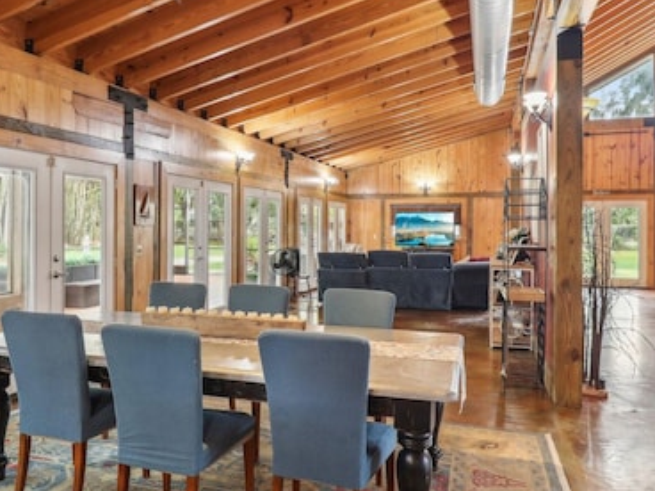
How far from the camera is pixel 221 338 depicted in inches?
114

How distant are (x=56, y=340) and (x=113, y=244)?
2.89 m

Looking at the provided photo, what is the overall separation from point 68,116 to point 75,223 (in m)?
0.89

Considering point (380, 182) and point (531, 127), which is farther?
point (380, 182)

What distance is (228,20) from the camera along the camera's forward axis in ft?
16.6

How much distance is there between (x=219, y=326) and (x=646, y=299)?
9.42 metres

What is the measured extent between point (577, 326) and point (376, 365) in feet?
8.06

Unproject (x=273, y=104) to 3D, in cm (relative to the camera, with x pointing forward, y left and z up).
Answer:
(738, 71, 182)

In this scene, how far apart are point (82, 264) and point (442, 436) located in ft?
10.4

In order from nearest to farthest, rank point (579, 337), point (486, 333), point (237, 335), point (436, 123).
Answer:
1. point (237, 335)
2. point (579, 337)
3. point (486, 333)
4. point (436, 123)

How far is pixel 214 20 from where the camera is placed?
4.38m

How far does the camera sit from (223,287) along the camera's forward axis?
7.65 m

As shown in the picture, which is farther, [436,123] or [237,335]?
[436,123]

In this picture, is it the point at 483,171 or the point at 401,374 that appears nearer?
the point at 401,374

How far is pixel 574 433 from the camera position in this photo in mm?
3875

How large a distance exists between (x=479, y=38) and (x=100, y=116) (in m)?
3.26

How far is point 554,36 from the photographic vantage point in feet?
15.1

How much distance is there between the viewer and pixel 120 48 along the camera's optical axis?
15.4ft

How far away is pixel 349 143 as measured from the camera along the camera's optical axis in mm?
10768

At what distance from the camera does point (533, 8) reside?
6118 mm

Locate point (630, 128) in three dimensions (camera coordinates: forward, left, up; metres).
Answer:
(11.84, -5.73, 2.26)

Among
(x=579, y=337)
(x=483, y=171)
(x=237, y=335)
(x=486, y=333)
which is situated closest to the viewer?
(x=237, y=335)

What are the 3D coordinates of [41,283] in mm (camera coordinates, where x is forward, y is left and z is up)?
(4315, 2213, -296)
